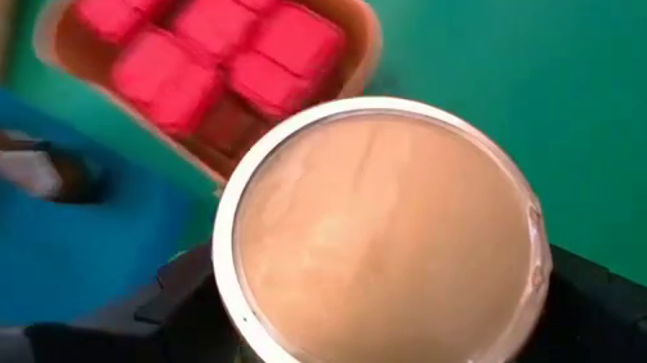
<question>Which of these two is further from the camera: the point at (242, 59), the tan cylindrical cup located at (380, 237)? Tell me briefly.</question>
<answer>The point at (242, 59) lies farther out.</answer>
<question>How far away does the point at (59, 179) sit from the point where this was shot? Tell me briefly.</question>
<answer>I'd estimate 29.5cm.</answer>
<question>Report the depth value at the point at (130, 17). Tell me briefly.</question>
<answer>26.5cm.</answer>
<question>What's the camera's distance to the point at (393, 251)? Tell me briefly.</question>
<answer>Maybe 7.5cm.</answer>
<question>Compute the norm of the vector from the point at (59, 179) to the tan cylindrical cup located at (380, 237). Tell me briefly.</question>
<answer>Best guess: 29.5cm.</answer>
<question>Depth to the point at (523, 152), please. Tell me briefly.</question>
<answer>Around 30.1cm.</answer>
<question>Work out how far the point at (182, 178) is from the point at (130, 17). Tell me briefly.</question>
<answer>12.4cm or so.</answer>
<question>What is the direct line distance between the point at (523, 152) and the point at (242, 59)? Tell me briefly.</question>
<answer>I'd say 20.7cm.</answer>
